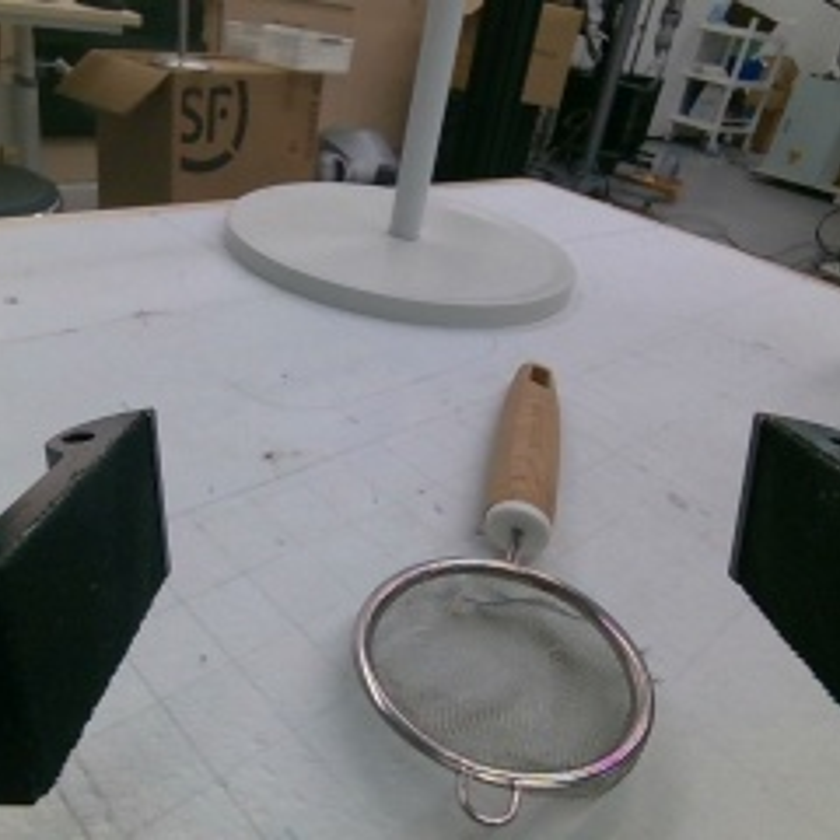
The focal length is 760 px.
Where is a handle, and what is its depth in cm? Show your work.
Location: (523, 456)
Edges: (494, 458), (557, 465)
Size in the image = sqrt((557 - 494)^2 + (465 - 458)^2) = 63 px
Real size ≈ 2.1 cm
Distance from the camera = focal length * real size / size in the image = 760 * 2.1 / 63 = 25.3 cm
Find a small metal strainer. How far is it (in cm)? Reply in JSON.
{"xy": [505, 673], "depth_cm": 19.4}
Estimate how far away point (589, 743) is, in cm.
17.9
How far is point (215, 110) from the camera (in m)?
1.752
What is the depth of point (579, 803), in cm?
16.6
